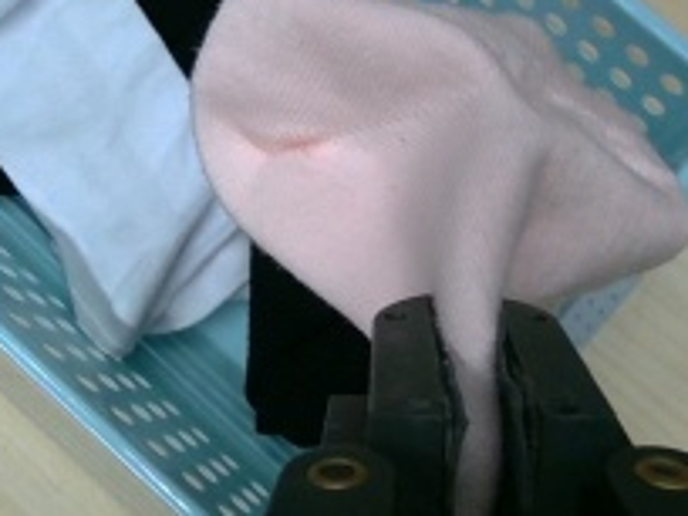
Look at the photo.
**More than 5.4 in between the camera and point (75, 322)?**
Yes

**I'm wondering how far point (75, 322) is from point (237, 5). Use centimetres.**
18.6 cm

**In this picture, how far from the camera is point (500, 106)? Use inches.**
4.2 in

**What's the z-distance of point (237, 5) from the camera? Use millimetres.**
130 mm

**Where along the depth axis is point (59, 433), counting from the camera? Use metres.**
0.298 m

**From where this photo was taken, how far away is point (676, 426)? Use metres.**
0.286 m

